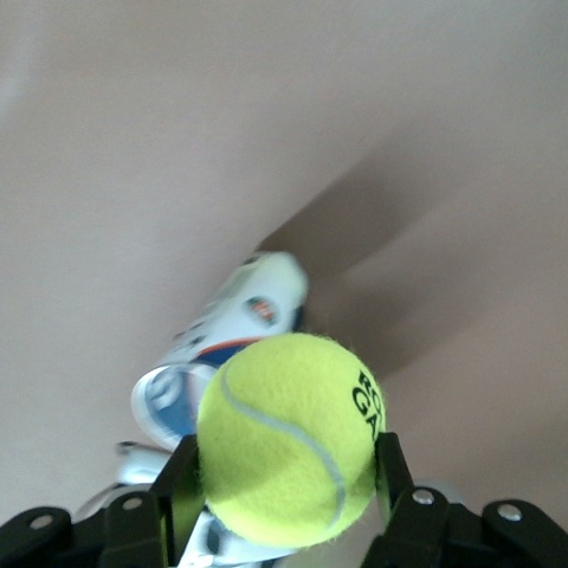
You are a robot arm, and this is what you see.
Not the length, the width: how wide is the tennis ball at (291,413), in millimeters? Roughly 52 mm.
